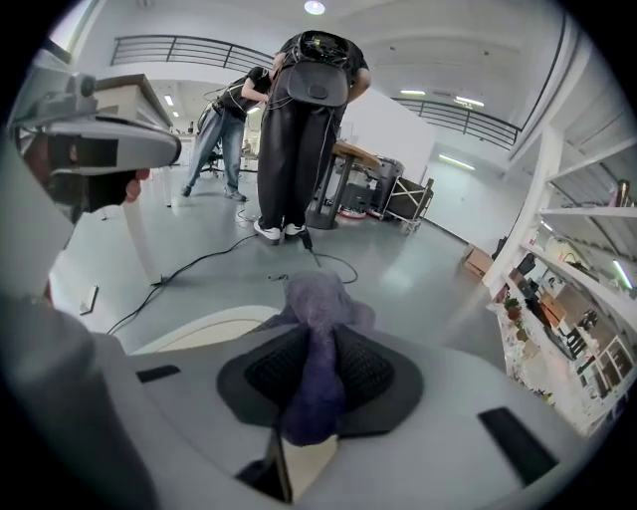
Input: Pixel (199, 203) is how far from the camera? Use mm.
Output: 1264 mm
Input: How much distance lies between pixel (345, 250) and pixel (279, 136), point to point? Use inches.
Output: 34.8 in
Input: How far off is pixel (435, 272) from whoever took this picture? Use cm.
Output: 124.5 cm
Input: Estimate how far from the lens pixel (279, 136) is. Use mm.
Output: 639 mm
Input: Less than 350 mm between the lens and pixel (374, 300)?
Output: no
